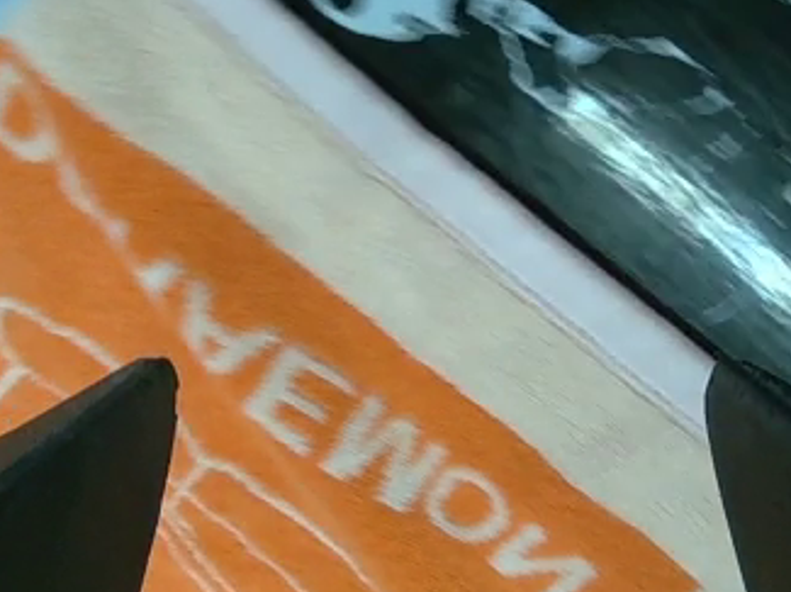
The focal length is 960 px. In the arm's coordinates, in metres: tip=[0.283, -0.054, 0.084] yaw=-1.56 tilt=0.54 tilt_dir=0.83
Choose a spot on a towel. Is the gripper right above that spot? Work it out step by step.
Towel: at (444, 590)
Spot straight below the gripper: (575, 198)
Offset right in the picture ≈ -0.032 m
Offset up in the picture ≈ -0.135 m
Picture right, in the arm's axes = (cos(yaw), sin(yaw)) = (cos(-1.56), sin(-1.56)) = (0.011, -1.000)
Picture up, in the arm's axes = (-sin(yaw), cos(yaw)) = (1.000, 0.011)
Move = offset right × picture right + offset up × picture up = -0.032 × (0.011, -1.000) + (-0.135) × (1.000, 0.011) = (-0.135, 0.031) m
Goal = tip + move = (0.283, -0.054) + (-0.135, 0.031) = (0.148, -0.023) m
Distance to move = √((-0.135)² + 0.031²) = 0.139 m
Lined up (within 0.02 m)? 0.139 ≥ 0.02, so no
